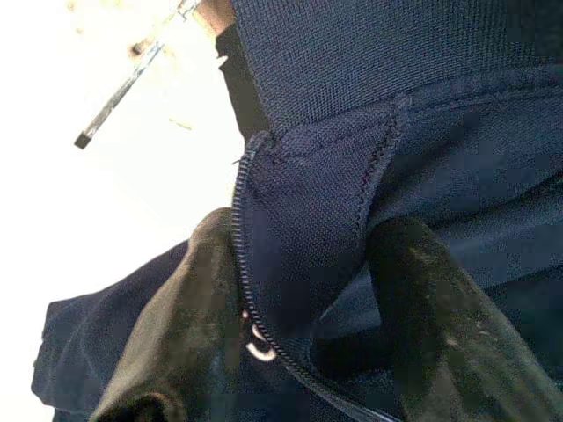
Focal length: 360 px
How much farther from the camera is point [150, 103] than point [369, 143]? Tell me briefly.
87.8 cm more distance.
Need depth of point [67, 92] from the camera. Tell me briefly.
I'd estimate 77.4 cm.
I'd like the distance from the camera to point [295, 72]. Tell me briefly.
Maybe 7.4 cm.
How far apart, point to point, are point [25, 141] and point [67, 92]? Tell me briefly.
Estimated: 16.6 cm.
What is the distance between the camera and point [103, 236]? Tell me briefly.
72.0 cm or so.
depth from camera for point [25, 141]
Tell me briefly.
About 67.0 cm.
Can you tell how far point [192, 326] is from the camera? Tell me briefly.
Close to 5.8 cm.
